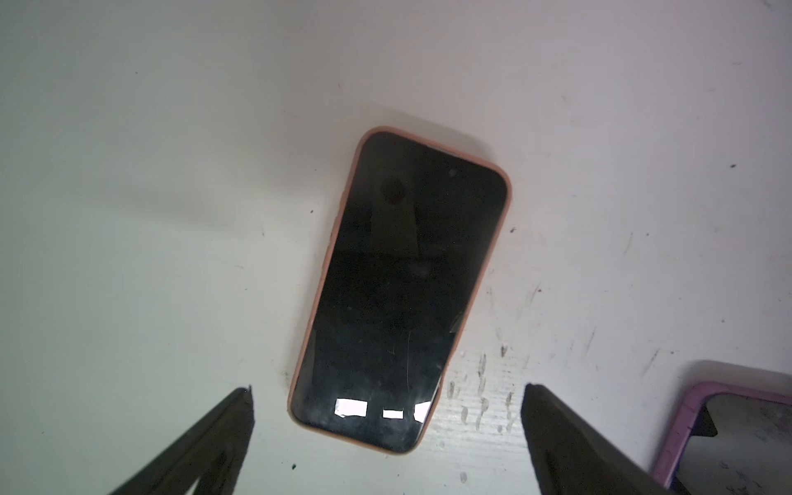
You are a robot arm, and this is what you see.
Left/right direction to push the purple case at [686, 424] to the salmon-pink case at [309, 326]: left.
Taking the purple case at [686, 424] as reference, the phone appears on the left side in the photo.
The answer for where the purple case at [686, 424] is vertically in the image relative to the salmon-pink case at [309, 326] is down.
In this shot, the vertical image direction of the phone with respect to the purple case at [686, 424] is up.
